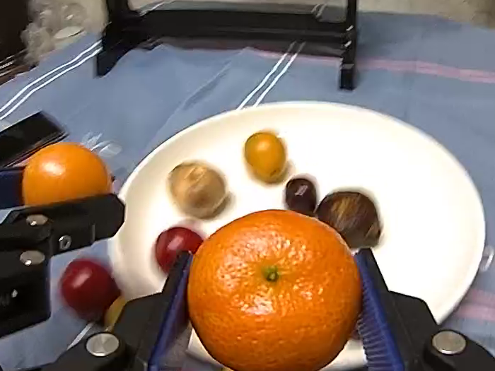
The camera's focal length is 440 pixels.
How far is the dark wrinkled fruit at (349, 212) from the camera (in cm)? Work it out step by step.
Real span ≈ 4.6 cm
Endpoints: (329, 194), (379, 240)
Span in pixels = sqrt((379 - 329)^2 + (240 - 194)^2) = 68 px
Depth = focal length * real span / span in pixels = 440 * 4.6 / 68 = 29.8 cm
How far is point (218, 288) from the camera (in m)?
0.09
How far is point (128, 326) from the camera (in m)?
0.08
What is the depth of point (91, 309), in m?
0.23
